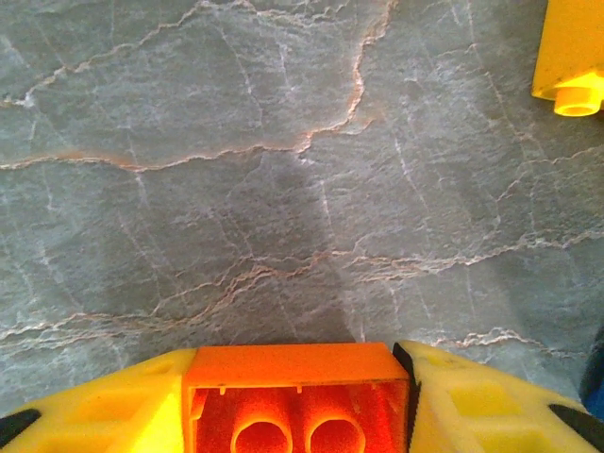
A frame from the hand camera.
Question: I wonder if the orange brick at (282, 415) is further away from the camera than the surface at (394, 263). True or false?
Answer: false

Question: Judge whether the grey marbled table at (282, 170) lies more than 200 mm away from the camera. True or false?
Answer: false

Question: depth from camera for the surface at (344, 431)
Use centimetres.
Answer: 8.1 cm

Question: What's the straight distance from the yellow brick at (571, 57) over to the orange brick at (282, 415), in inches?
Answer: 4.2 in

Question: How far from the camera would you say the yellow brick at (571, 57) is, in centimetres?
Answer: 8.9 cm

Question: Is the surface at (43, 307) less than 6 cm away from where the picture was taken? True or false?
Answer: false

